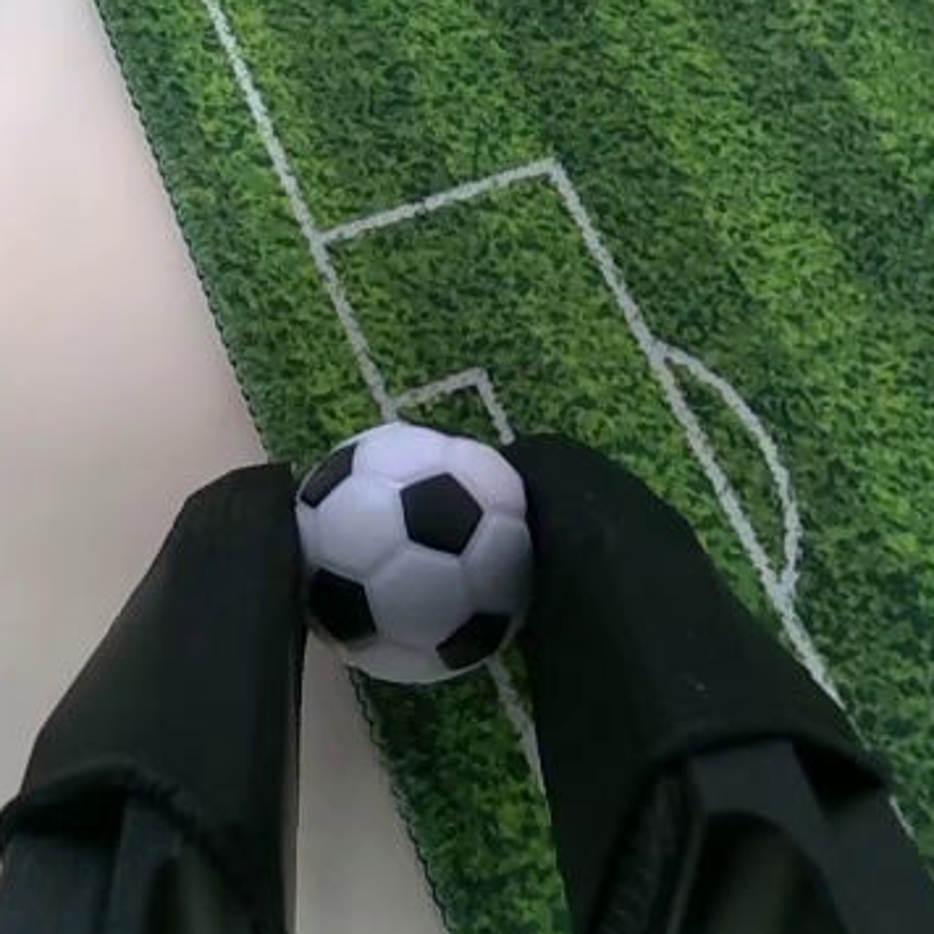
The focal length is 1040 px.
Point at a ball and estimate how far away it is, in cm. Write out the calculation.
Position in the image: (410, 512)
Endpoints: (402, 422), (430, 680)
Span in the image = √((430 - 402)² + (680 - 422)²) = 260 px
Actual span ≈ 2.2 cm
Distance from the camera = focal length · actual span / span in the image = 1040 · 2.2 / 260 = 8.8 cm
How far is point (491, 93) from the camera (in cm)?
12.7
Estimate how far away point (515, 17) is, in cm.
13.1
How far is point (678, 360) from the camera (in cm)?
11.6
